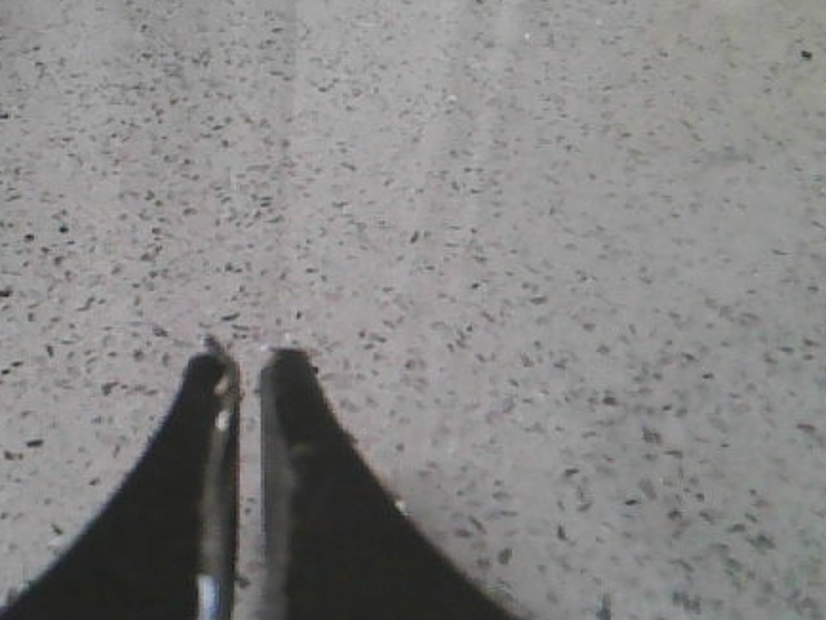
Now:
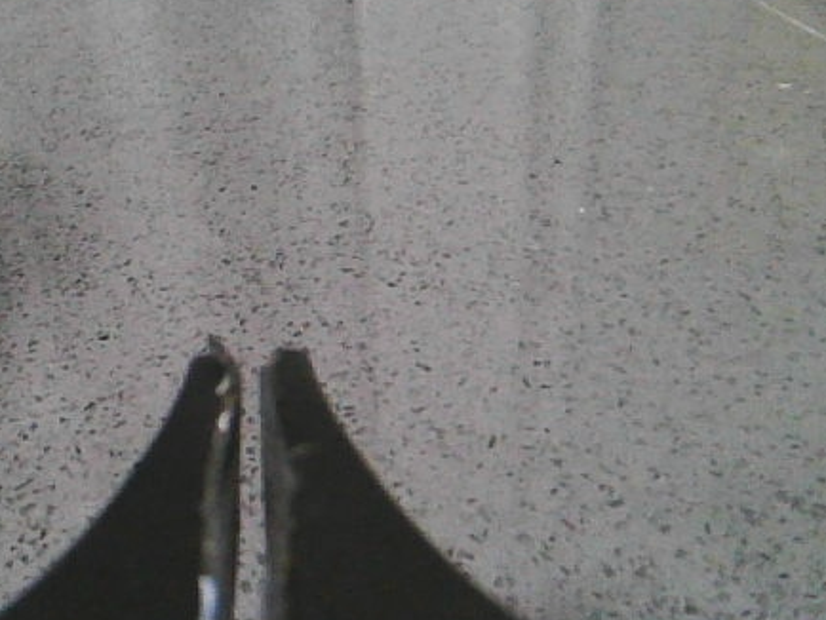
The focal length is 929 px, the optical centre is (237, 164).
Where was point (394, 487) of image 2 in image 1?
[308, 275]
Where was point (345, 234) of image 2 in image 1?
[277, 40]
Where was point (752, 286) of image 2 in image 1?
[695, 115]
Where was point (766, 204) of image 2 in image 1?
[714, 44]
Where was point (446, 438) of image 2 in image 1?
[366, 233]
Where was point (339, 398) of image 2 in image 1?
[257, 190]
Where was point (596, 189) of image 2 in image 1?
[543, 17]
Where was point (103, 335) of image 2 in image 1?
[3, 114]
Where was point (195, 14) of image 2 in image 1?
out of view
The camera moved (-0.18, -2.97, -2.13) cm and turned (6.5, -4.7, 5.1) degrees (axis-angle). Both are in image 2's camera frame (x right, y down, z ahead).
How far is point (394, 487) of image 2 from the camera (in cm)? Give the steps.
In image 1: (308, 275)
Lens distortion: small
With the camera's turn undone = (308, 275) rotated by (-6.5, 4.7, -5.1) degrees = (402, 375)
Parallax in y = 375 - 487 = -112 px
Pixels from centre = 375 - 164 = 211 px
Depth = (focal length * move down - pixels from centre * move ahead) / parallax = (929 * (-2.97) - 211 * (-2.13)) / (-112) = (-2759.13 - (-449.43)) / (-112) = -2309.7 / (-112) = 20.6 cm
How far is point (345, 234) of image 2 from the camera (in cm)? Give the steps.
In image 1: (277, 40)
Lens distortion: small
With the camera's turn undone = (277, 40) rotated by (-6.5, 4.7, -5.1) degrees = (347, 139)
Parallax in y = 139 - 234 = -95 px
Pixels from centre = 139 - 164 = -25 px
Depth = (focal length * move down - pixels from centre * move ahead) / parallax = (929 * (-2.97) - (-25) * (-2.13)) / (-95) = (-2759.13 - 53.25) / (-95) = -2812.38 / (-95) = 29.6 cm
